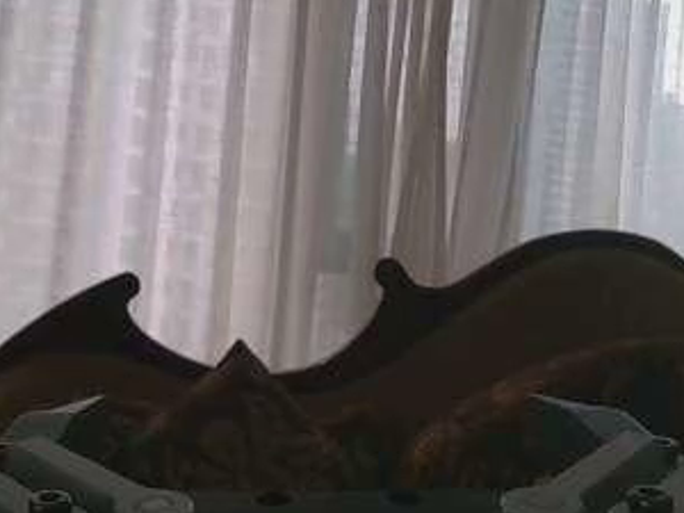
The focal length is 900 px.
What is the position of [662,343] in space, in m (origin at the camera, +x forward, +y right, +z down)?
(1.779, 0.611, 0.163)

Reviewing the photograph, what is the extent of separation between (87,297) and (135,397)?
0.22m

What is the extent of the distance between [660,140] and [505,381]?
124.5 cm

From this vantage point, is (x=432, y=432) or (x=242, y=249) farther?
(x=242, y=249)

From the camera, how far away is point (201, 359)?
2384 mm

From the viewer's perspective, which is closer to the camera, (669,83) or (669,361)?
(669,361)

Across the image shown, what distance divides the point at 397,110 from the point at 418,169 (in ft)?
0.57

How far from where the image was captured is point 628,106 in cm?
266.4

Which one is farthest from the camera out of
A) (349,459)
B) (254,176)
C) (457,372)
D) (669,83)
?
(669,83)

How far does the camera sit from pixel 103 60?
7.468ft

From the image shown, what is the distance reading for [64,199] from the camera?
2.27 metres

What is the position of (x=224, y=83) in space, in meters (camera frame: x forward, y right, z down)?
(2.359, -0.318, -0.467)

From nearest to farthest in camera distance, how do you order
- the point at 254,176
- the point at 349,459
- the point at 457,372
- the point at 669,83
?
the point at 349,459
the point at 457,372
the point at 254,176
the point at 669,83

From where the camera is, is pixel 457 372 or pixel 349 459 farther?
pixel 457 372

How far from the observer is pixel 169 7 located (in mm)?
2311

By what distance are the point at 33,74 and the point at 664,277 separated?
5.234 ft

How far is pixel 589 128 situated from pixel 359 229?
75.1 cm

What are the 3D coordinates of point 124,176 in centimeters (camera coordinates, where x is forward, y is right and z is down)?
(230.8, -57.5, -21.2)

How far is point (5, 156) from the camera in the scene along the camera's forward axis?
2.23 metres

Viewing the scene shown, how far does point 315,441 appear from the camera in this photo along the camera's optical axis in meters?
1.54

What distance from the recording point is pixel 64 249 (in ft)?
7.49

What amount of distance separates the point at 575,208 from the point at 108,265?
1.34m

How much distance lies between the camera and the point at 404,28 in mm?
2473
